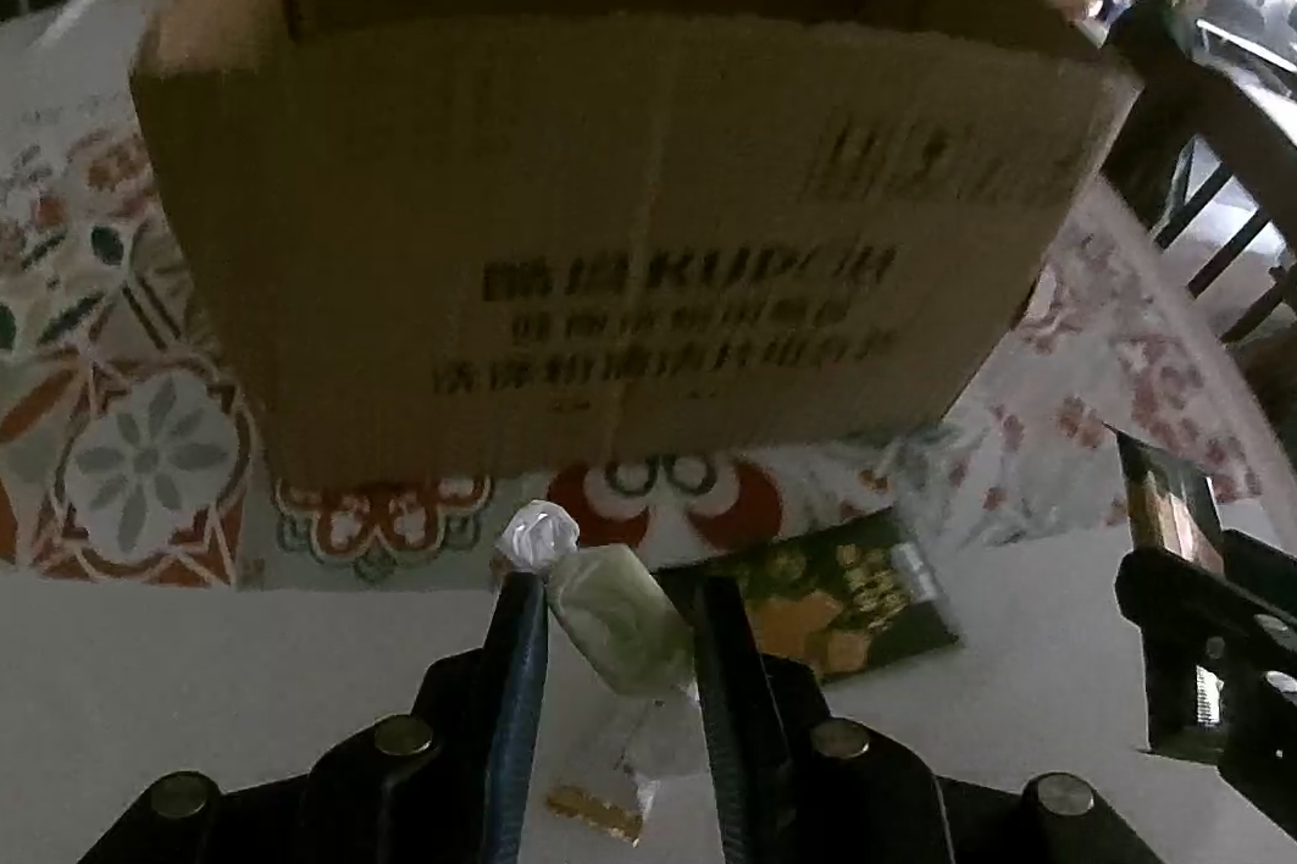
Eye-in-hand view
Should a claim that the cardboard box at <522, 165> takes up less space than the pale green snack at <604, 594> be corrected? yes
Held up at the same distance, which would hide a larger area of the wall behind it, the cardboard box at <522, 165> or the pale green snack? the cardboard box
